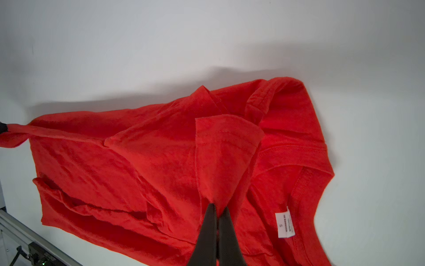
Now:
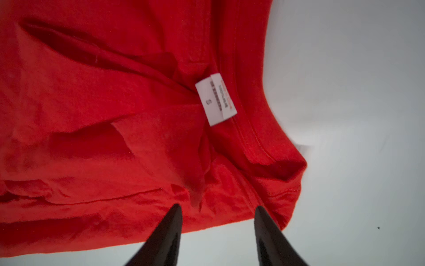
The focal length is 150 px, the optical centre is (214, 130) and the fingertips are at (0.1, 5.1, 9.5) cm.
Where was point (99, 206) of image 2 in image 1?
[183, 245]
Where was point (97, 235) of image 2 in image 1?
[176, 264]
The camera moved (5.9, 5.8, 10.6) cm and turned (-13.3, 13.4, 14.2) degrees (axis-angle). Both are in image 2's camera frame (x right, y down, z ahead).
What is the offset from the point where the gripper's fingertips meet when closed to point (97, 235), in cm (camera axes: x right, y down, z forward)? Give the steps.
In image 1: (176, 264)
Lens distortion: small
With the camera's turn undone = (176, 264) rotated by (13.3, -13.4, -14.2) degrees = (174, 225)
Shift in x = 174 - 97 = 77 px
Pixels from centre = 174 - 214 = -40 px
Depth = (focal length * move right - pixels from centre * move ahead) / shift = (150 * 5.9 - (-40) * 10.6) / 77 = (885 - (-424)) / 77 = 1309 / 77 = 17.0 cm
Right of the camera ≈ -13.4 cm
Down from the camera ≈ 11.1 cm
From the fingertips = (right, down, depth) - fingertips = (-13.4, 11.1, 17.0) - (0.1, 5.1, 9.5) = (-13.5, 6.0, 7.5) cm
Would closing now pinch that exact spot? no
